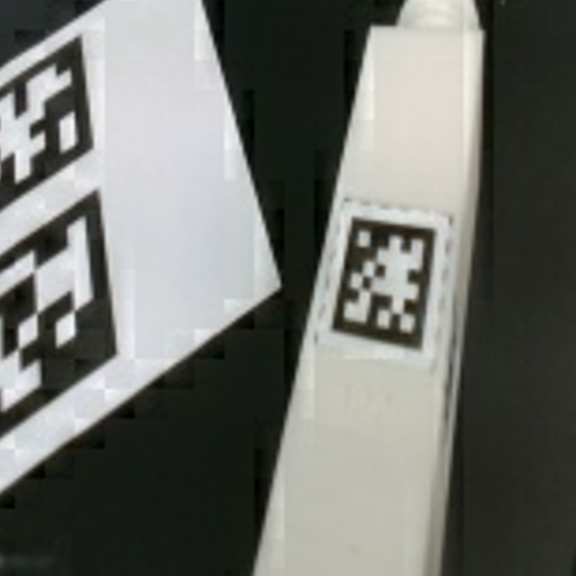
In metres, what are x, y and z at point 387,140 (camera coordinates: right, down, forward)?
(0.026, -0.022, 0.153)

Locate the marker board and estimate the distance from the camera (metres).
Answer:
(35,256), 0.201 metres

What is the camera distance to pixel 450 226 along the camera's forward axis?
13.7 cm

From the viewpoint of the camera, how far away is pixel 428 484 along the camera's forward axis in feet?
0.36

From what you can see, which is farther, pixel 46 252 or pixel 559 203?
pixel 46 252

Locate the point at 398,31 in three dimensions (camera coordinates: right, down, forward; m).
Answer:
(0.032, -0.041, 0.169)

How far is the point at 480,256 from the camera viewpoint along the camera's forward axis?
0.536ft

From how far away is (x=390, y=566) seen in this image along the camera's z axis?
0.10 m

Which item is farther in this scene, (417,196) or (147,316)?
(147,316)

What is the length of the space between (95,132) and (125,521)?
102 mm

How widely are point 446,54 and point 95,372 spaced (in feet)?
0.37

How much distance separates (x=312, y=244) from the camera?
17.8 cm

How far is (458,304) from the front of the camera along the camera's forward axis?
137 mm

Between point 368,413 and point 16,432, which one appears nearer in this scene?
point 368,413

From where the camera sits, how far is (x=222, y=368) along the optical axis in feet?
0.54

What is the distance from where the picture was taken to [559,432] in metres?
0.14

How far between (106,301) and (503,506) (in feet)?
0.40

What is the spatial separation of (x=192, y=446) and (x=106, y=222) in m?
0.07
